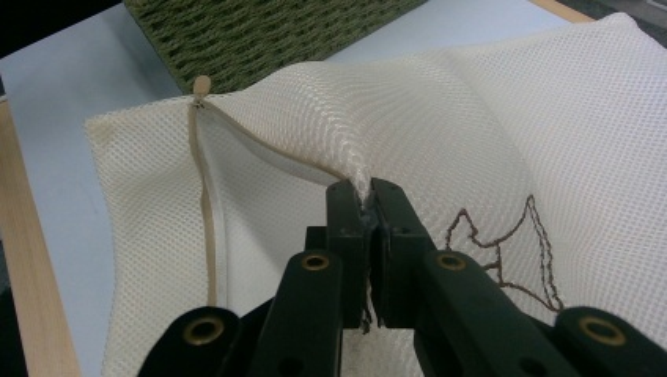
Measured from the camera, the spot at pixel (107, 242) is 0.273 m away.
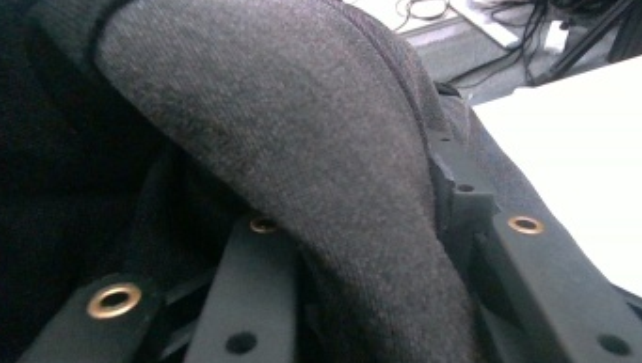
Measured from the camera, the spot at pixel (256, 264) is 0.066 m away.
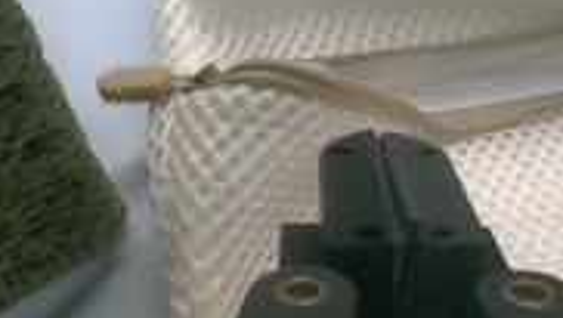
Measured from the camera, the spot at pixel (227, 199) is 0.144 m away.
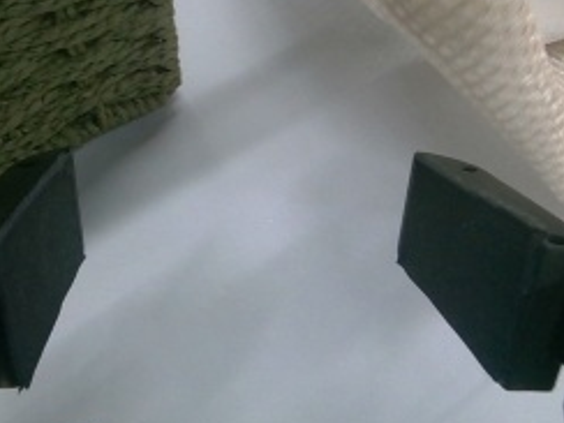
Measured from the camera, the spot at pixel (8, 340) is 0.069 m away.
